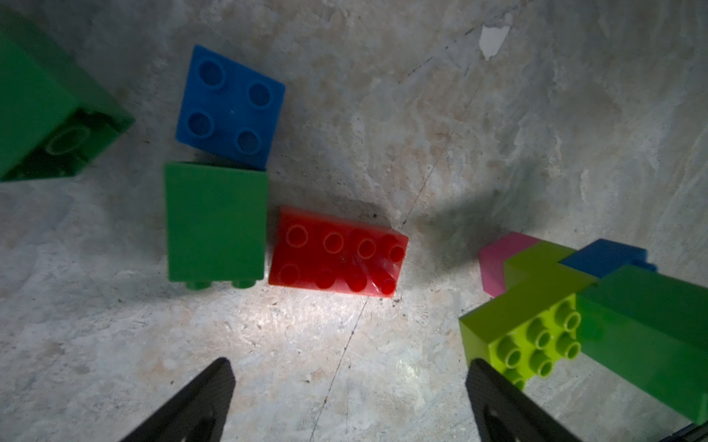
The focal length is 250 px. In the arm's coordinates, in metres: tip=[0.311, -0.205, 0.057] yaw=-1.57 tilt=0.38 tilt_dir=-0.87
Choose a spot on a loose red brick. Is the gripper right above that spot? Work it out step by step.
Loose red brick: at (337, 252)
Where the gripper would land: (325, 302)
Gap right in the image ≈ 0.002 m
Gap up in the image ≈ 0.034 m
Image right, in the arm's axes = (cos(yaw), sin(yaw)) = (cos(-1.57), sin(-1.57)) = (0.001, -1.000)
Image up, in the arm's axes = (-sin(yaw), cos(yaw)) = (1.000, 0.001)
Move = gap right * image right + gap up * image up = 0.002 * (0.001, -1.000) + 0.034 * (1.000, 0.001) = (0.034, -0.002) m
Goal = tip + move = (0.311, -0.205) + (0.034, -0.002) = (0.345, -0.207) m
Length of the move = sqrt(0.034^2 + (-0.002)^2) = 0.034 m
Lined up (within 0.02 m)? 0.034 >= 0.02, so no
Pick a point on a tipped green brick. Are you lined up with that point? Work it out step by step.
Tipped green brick: at (217, 222)
Where the gripper would land: (325, 302)
Gap right in the image ≈ -0.044 m
Gap up in the image ≈ 0.052 m
Image right, in the arm's axes = (cos(yaw), sin(yaw)) = (cos(-1.57), sin(-1.57)) = (0.001, -1.000)
Image up, in the arm's axes = (-sin(yaw), cos(yaw)) = (1.000, 0.001)
Move = gap right * image right + gap up * image up = -0.044 * (0.001, -1.000) + 0.052 * (1.000, 0.001) = (0.052, 0.044) m
Goal = tip + move = (0.311, -0.205) + (0.052, 0.044) = (0.363, -0.161) m
Length of the move = sqrt(0.052^2 + 0.044^2) = 0.068 m
Lined up (within 0.02 m)? 0.068 >= 0.02, so no
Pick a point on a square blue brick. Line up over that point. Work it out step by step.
Square blue brick: at (229, 106)
Where the gripper would land: (325, 302)
Gap right in the image ≈ -0.037 m
Gap up in the image ≈ 0.090 m
Image right, in the arm's axes = (cos(yaw), sin(yaw)) = (cos(-1.57), sin(-1.57)) = (0.001, -1.000)
Image up, in the arm's axes = (-sin(yaw), cos(yaw)) = (1.000, 0.001)
Move = gap right * image right + gap up * image up = -0.037 * (0.001, -1.000) + 0.090 * (1.000, 0.001) = (0.090, 0.037) m
Goal = tip + move = (0.311, -0.205) + (0.090, 0.037) = (0.401, -0.168) m
Length of the move = sqrt(0.090^2 + 0.037^2) = 0.097 m
Lined up to begin with (within 0.02 m)? 0.097 >= 0.02, so no
